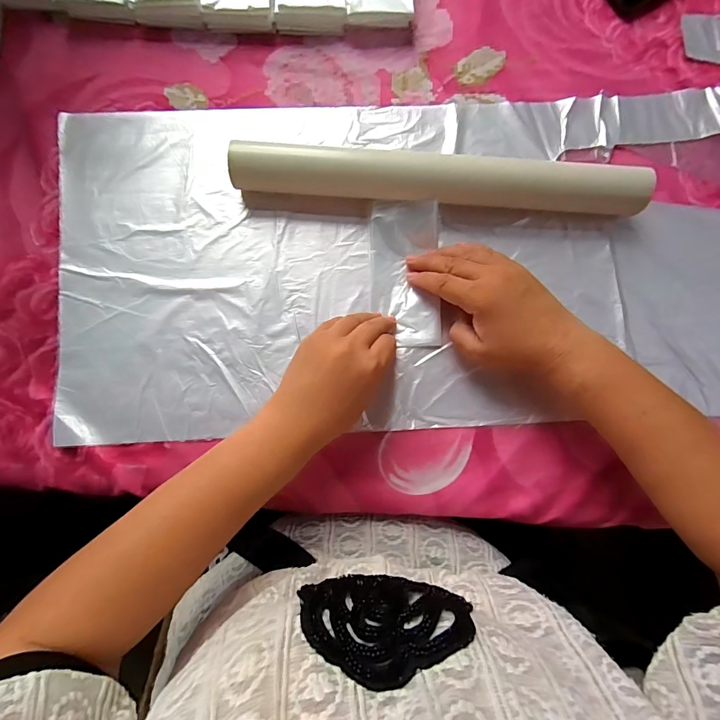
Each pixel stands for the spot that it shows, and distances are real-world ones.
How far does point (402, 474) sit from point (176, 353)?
0.223 m

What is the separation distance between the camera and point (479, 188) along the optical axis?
1.100 ft

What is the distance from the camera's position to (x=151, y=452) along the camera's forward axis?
1.095 ft

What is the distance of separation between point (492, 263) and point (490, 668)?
0.859 ft

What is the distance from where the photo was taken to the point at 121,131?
0.354m

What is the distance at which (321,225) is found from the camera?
1.173 ft

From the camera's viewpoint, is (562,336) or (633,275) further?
(633,275)

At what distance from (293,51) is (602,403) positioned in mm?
412

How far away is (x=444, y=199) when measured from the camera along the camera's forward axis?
0.340 m

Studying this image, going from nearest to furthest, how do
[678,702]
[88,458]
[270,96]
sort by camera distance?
[678,702]
[88,458]
[270,96]

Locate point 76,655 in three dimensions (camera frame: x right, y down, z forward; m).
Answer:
(-0.160, 0.166, 0.219)

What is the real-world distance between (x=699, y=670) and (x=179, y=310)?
1.419 feet

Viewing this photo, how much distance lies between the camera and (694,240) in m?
0.352

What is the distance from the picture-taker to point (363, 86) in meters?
0.372

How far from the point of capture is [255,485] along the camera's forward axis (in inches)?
10.46

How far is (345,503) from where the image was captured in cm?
33.2

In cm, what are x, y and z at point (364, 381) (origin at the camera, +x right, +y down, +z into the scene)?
(0.3, 1.5, 27.2)

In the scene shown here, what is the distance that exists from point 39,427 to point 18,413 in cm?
2.0

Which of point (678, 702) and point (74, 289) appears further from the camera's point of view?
point (74, 289)

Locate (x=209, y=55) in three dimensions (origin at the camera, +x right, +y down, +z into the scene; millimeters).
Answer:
(-143, -289, 369)

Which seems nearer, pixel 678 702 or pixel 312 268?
pixel 678 702

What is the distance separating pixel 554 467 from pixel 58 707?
13.91 inches

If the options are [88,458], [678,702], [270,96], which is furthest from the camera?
[270,96]
